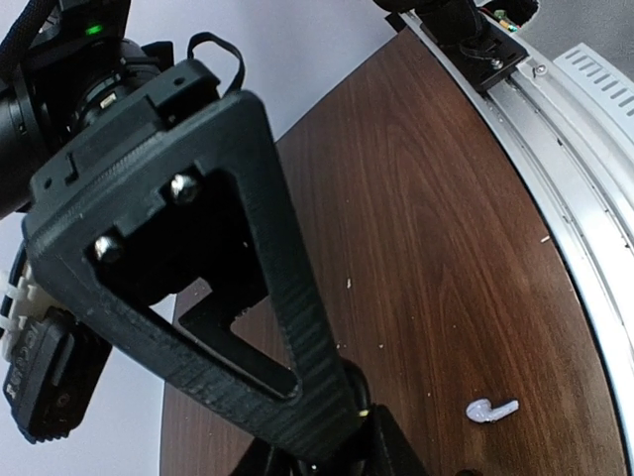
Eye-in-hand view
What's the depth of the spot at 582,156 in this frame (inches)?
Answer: About 7.3 inches.
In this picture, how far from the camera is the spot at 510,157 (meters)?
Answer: About 0.236 meters.
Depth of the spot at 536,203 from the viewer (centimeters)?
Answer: About 20.9 centimeters.
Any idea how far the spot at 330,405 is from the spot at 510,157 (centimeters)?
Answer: About 25.3 centimeters.
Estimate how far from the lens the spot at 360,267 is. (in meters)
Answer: About 0.319 meters.
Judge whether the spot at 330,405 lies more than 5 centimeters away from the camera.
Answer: Yes.
